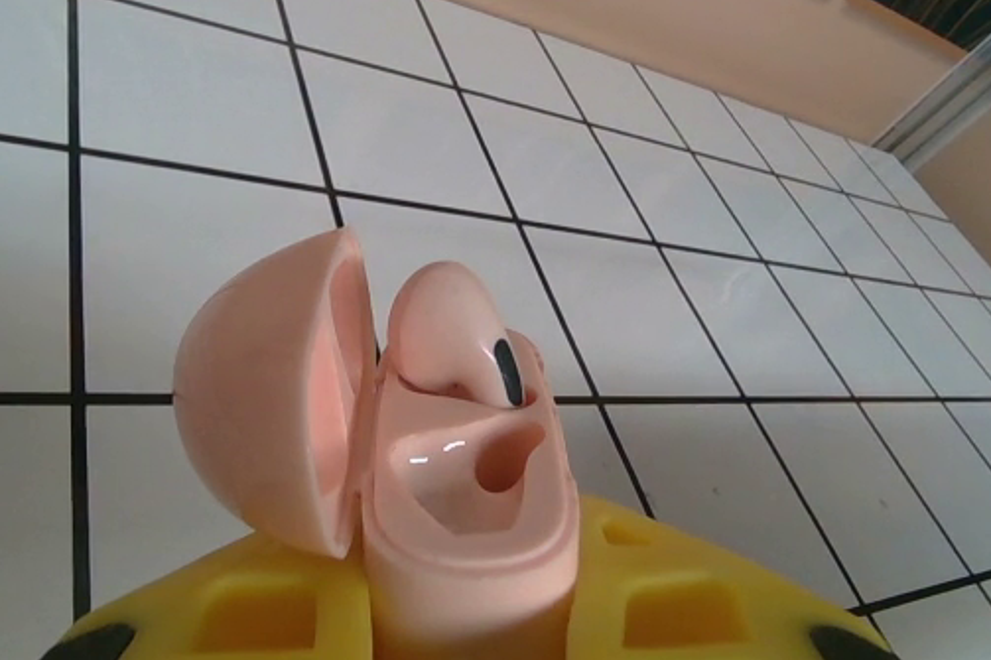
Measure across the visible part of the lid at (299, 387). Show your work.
Real size ~ 2.0 cm
Edges: (176, 374), (372, 396)
Size in the image = sqrt((372 - 176)**2 + (396 - 374)**2) = 197 px
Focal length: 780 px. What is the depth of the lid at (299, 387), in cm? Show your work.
Depth = focal length * real size / size in the image = 780 * 2.0 / 197 = 7.9 cm
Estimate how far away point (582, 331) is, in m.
0.35
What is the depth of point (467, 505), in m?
0.08
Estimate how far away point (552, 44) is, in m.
0.55
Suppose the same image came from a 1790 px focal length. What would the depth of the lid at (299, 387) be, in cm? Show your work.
Depth = focal length * real size / size in the image = 1790 * 2.0 / 197 = 18.2 cm
